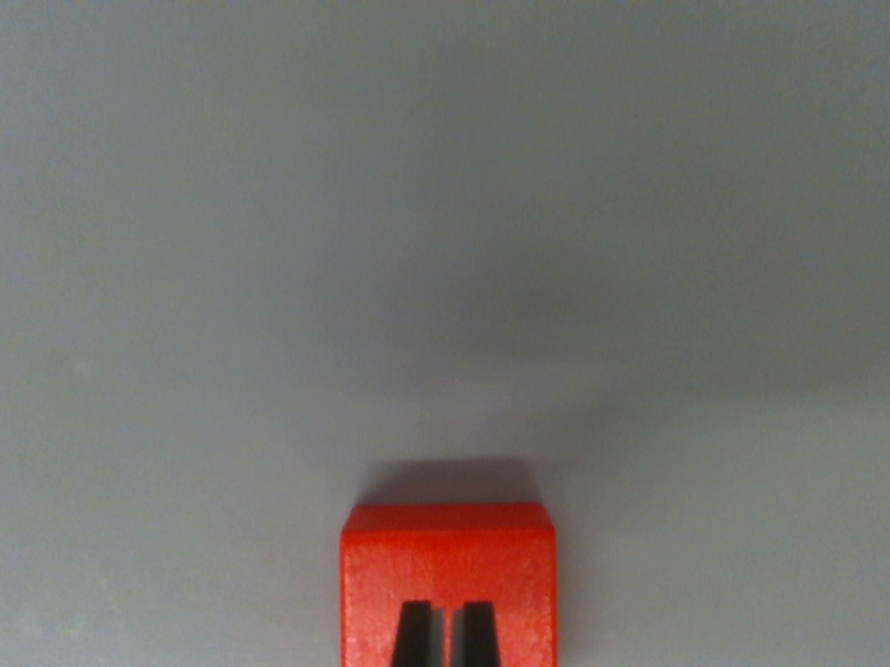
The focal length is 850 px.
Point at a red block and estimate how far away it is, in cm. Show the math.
Location: (449, 556)
Edges: (341, 585), (555, 585)
Apparent span = 555 - 341 = 214 px
Actual span ≈ 4.4 cm
Depth = focal length · actual span / apparent span = 850 · 4.4 / 214 = 17.5 cm
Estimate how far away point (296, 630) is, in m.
0.195
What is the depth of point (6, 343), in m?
0.188
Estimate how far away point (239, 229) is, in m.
0.188
